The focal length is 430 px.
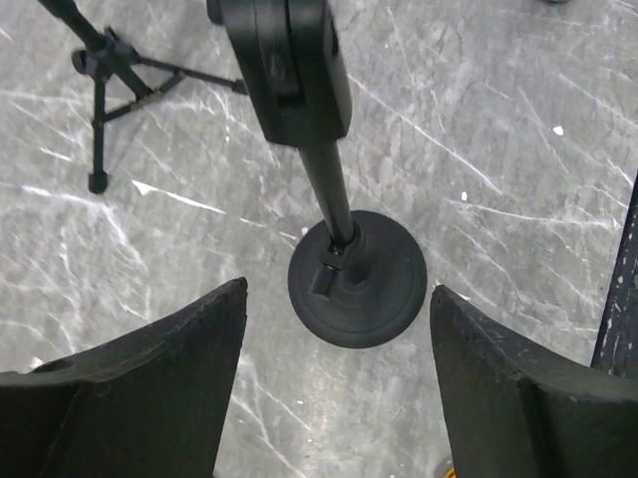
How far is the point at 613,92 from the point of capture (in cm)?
36.9

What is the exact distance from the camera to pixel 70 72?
1.547 ft

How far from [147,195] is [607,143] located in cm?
42.2

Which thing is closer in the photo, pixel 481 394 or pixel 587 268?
pixel 481 394

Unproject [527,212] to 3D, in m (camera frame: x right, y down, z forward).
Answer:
(0.179, -0.023, 0.355)

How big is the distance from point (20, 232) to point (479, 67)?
0.464 meters

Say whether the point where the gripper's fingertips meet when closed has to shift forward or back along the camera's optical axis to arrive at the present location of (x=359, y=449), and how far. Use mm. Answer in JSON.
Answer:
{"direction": "forward", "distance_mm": 181}

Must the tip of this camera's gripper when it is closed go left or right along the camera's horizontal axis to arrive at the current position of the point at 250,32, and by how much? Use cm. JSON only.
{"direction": "left", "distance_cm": 1.9}

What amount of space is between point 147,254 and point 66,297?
81mm

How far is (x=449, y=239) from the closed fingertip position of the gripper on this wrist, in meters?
0.237

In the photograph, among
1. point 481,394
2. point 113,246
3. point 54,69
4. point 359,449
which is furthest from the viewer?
point 54,69

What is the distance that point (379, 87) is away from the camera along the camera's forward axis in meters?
0.409

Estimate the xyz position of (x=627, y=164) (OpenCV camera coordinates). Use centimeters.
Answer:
(26.8, -6.5, 35.0)

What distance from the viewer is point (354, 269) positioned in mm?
340

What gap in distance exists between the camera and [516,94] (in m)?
0.384

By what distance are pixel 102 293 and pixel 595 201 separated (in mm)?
440

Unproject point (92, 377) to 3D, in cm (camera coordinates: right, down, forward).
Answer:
(-3.5, 2.1, 6.8)

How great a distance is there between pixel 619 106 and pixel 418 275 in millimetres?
243

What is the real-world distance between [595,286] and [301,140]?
331 mm

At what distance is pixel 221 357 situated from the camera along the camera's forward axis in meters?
0.123

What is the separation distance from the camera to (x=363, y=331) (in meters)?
0.343

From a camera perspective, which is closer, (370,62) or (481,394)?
(481,394)

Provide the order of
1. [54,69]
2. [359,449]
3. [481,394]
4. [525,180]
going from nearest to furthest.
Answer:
[481,394] < [359,449] < [525,180] < [54,69]

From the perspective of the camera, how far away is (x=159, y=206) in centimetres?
41.3

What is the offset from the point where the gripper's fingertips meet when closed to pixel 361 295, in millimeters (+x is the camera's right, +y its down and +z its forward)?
(28, 27, 199)

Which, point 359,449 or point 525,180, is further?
point 525,180

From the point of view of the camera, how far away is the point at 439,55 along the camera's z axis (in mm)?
408
